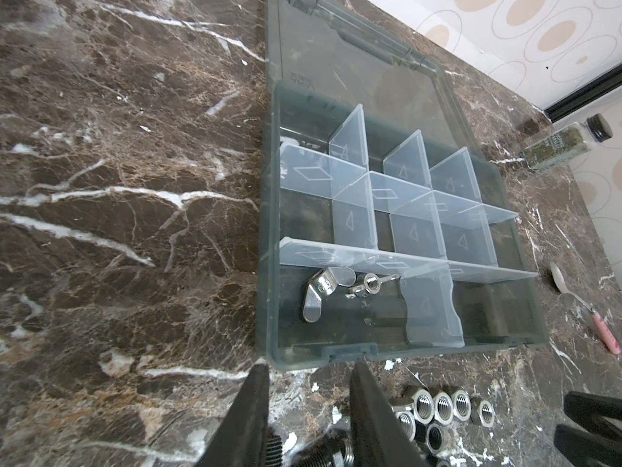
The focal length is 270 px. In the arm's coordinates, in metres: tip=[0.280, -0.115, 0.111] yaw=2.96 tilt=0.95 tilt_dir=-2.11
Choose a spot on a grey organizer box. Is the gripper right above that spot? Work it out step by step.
Grey organizer box: pixel (416, 194)
Spot straight below the gripper: (236, 367)
Error right in the image ≈ 0.141 m
Error up in the image ≈ 0.134 m
Image right, in the arm's axes = (cos(yaw), sin(yaw)) = (cos(2.96), sin(2.96)) = (-0.984, 0.181)
Image up, in the arm's axes = (-sin(yaw), cos(yaw)) = (-0.181, -0.984)
Move = error right × image right + error up × image up = 0.141 × (-0.984, 0.181) + 0.134 × (-0.181, -0.984) = (-0.163, -0.106) m
Target = tip + move = (0.280, -0.115) + (-0.163, -0.106) = (0.117, -0.221) m
Distance to move = √((-0.163)² + (-0.106)²) = 0.194 m
Lined up (within 0.02 m)? 0.194 ≥ 0.02, so no
